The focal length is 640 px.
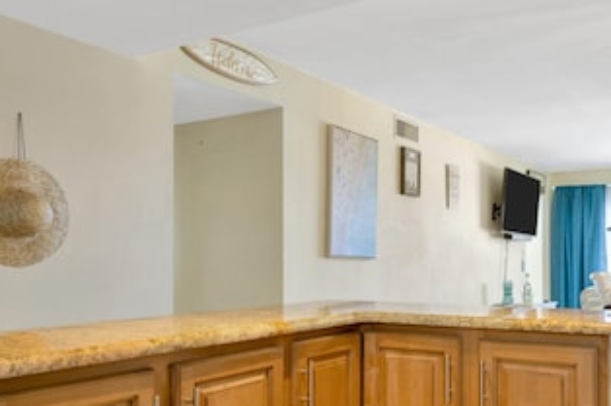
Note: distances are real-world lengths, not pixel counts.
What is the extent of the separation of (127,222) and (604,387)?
93.2 inches

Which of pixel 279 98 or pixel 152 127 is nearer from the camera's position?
pixel 152 127

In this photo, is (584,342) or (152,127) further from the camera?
(152,127)

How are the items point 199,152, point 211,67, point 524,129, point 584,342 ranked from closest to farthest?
1. point 584,342
2. point 211,67
3. point 199,152
4. point 524,129

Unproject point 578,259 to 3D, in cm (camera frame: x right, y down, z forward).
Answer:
(354, 73, 789)

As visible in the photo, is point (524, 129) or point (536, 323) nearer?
point (536, 323)

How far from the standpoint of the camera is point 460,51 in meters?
3.85

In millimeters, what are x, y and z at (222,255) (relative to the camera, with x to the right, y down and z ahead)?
(-542, 363, 4325)

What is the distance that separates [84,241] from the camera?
3015 mm

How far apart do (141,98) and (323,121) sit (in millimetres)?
1519

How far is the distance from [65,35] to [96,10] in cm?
39

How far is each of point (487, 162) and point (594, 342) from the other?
540cm

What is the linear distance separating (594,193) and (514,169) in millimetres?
1396

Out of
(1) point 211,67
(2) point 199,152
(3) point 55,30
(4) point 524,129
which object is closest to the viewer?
(3) point 55,30

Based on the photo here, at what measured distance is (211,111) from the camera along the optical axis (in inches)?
168

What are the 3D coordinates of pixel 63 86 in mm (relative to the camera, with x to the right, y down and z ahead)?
(-1055, -503, 2977)

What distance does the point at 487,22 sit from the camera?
3.39 metres

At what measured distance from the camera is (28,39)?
2.86 metres

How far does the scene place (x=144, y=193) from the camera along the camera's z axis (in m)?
3.31

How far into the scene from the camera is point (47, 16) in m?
2.75

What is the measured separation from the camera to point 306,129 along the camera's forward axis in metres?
4.34

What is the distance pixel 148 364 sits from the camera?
51.8 inches

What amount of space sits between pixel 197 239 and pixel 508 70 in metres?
2.40
